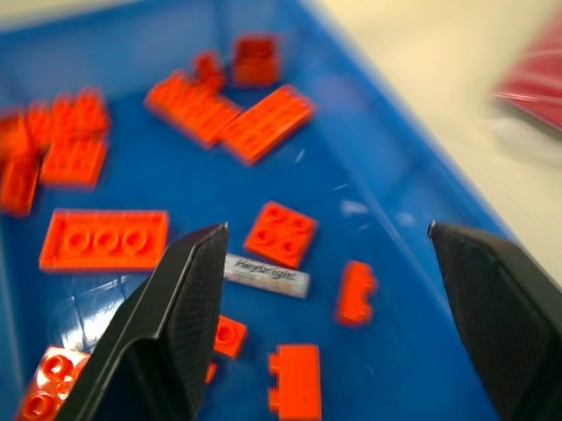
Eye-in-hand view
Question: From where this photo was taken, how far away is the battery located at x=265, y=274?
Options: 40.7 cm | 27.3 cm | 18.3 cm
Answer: 18.3 cm

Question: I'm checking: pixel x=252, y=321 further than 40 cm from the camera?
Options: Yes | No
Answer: No

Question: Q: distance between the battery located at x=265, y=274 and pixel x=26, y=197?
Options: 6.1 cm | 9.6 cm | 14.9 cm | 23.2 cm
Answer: 14.9 cm

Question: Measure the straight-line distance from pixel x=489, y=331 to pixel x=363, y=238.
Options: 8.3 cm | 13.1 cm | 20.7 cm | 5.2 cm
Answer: 13.1 cm

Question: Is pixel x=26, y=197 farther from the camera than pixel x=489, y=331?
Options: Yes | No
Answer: Yes

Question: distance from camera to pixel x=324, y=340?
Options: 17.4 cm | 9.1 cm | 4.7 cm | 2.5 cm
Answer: 17.4 cm

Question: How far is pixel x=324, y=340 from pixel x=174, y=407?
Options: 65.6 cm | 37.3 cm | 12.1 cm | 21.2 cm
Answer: 12.1 cm

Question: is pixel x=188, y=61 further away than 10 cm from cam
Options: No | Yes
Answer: Yes

